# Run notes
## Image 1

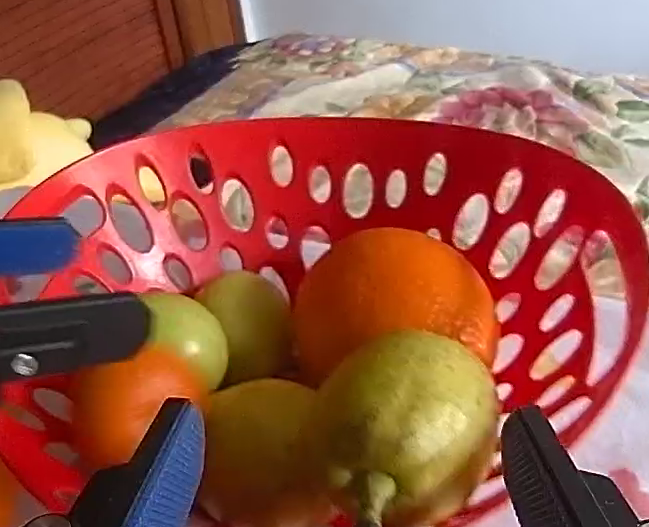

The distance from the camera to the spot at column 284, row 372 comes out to 26.5 cm.
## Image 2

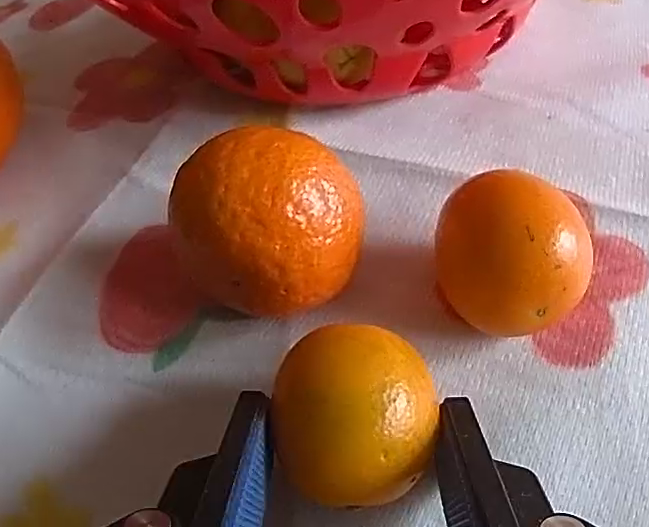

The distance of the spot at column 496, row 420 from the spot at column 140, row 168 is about 14.0 cm.
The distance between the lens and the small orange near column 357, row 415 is 10.5 cm.
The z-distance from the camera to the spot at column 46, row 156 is 21.7 cm.
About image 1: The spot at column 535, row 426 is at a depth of 10.4 cm.
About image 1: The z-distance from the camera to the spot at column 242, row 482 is 19.0 cm.
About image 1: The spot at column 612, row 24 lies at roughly 167.2 cm from the camera.
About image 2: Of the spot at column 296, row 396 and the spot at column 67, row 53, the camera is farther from the spot at column 67, row 53.
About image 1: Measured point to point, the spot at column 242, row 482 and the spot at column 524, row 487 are 11.5 cm apart.
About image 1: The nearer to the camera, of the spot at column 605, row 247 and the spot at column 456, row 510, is the spot at column 456, row 510.
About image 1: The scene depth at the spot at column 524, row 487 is 9.9 cm.
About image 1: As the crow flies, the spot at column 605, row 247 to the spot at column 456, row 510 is 12.2 cm.
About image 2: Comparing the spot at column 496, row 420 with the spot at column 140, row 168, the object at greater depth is the spot at column 140, row 168.
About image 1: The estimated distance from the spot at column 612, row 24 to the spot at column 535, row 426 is 195.0 cm.
